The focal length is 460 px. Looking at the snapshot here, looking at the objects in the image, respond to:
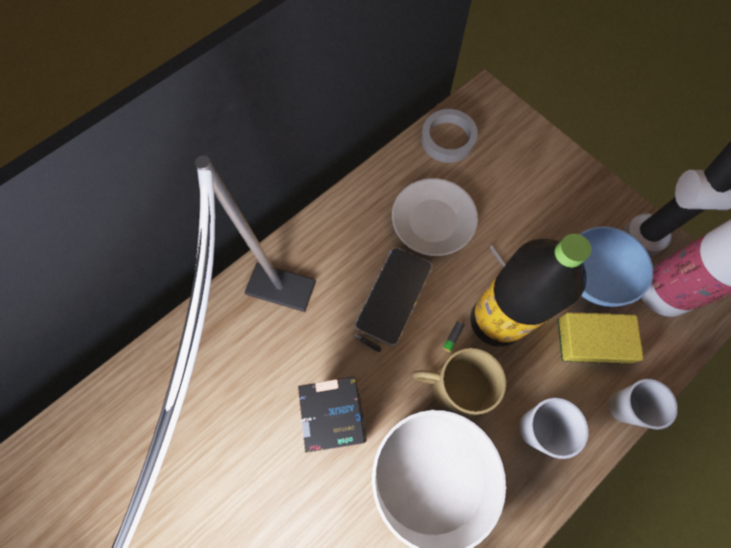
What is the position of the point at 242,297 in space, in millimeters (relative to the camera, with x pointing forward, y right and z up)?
(776, -206, -39)

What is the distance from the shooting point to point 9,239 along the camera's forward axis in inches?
21.25

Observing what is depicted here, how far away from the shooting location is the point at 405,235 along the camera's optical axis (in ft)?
2.600

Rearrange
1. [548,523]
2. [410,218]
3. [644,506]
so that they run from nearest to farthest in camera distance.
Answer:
[548,523] < [410,218] < [644,506]

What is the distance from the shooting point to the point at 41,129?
1615 millimetres

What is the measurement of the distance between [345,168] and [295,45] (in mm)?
381

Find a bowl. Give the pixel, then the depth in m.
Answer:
[616, 268], 0.778 m

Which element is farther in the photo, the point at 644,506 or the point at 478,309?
the point at 644,506

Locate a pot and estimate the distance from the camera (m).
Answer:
(439, 481), 0.676 m

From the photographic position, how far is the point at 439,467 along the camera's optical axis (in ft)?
2.239

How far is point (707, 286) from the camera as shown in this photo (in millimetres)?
634

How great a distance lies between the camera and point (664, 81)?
5.388ft

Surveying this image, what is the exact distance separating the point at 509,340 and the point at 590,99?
130.5cm

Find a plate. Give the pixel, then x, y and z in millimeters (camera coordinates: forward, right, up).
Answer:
(434, 216), at (815, 121, 100)

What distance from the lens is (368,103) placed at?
867 millimetres

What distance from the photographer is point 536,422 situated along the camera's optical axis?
2.299 feet

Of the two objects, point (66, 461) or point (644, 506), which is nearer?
point (66, 461)

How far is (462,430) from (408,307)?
8.09 inches

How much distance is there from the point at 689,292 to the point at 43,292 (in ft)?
2.993

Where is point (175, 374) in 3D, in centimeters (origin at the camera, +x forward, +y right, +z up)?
(48.7, -19.9, -10.5)

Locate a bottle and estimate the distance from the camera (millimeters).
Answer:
(531, 289), 516 millimeters
